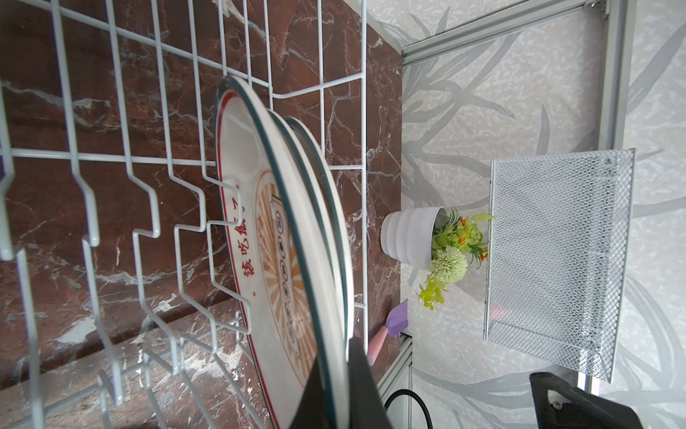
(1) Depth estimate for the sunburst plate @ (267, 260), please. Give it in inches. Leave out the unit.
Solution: 7
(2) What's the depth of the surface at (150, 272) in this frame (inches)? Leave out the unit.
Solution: 8
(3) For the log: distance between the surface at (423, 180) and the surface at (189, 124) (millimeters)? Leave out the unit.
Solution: 557
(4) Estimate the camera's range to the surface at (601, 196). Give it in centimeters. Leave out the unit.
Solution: 43
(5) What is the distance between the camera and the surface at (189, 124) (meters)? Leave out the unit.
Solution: 0.22
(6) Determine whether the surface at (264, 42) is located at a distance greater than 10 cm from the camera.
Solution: Yep
